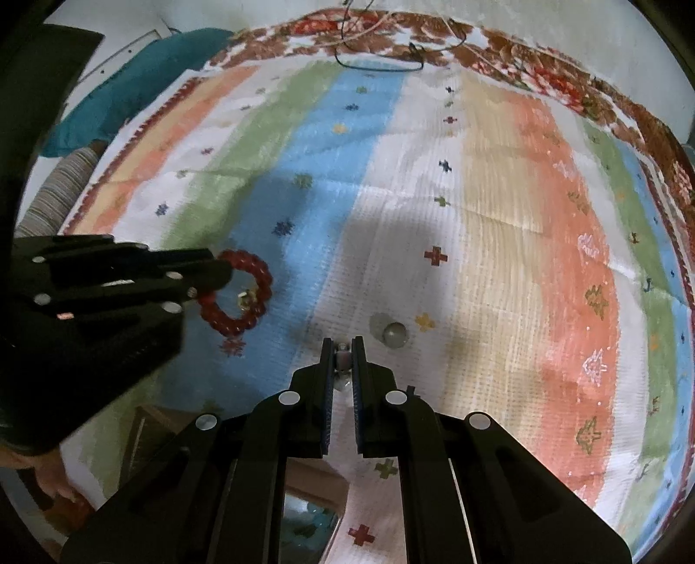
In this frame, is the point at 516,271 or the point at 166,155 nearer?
the point at 516,271

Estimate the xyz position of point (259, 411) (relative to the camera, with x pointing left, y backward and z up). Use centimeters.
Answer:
(2.7, -7.4, -4.0)

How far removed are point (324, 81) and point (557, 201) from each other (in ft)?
1.370

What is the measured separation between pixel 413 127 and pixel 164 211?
1.111 feet

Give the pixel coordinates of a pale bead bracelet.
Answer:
[343,361]

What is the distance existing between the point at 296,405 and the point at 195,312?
0.604 feet

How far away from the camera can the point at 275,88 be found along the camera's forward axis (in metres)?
0.384

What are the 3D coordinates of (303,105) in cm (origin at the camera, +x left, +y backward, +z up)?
(6.7, -34.4, 27.5)

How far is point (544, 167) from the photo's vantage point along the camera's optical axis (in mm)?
262

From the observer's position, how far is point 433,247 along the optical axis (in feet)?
0.722

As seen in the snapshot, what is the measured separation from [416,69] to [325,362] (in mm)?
557

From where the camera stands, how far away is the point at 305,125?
1.044ft

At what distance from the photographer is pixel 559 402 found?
156 millimetres

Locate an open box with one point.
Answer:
(304,512)

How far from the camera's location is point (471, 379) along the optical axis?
0.173 m

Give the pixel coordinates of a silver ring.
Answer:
[394, 335]

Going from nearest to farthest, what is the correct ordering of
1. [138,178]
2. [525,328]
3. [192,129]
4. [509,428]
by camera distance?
1. [509,428]
2. [525,328]
3. [138,178]
4. [192,129]

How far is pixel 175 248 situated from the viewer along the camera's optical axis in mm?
248

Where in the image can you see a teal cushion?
(143, 73)

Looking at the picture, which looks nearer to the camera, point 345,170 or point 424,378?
point 424,378

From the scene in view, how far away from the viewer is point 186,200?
0.278 m
